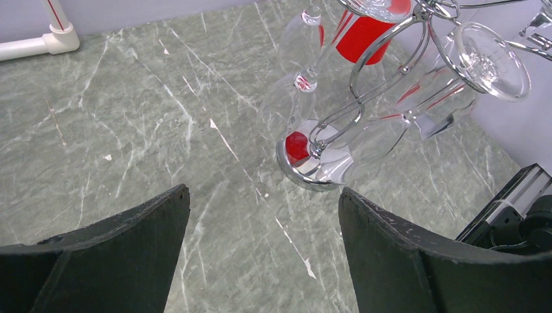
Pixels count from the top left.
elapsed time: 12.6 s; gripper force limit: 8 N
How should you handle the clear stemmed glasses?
Gently, with a light grip
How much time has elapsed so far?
The elapsed time is 12.6 s.
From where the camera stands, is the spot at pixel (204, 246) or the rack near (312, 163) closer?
The spot at pixel (204, 246).
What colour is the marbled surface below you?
Grey with pale veins
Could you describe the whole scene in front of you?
A shiny metal stand holding clear stemmed glasses is on a grey marbled surface, with some red items among the glasses. Two dark gripper fingers reach in from the bottom of the view. A white pipe-like object is in the top left corner, and a black device with a cable is at the right edge.
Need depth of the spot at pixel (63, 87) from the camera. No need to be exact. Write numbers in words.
Four hundred seventy-seven millimetres.
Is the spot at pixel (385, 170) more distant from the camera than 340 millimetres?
Yes.
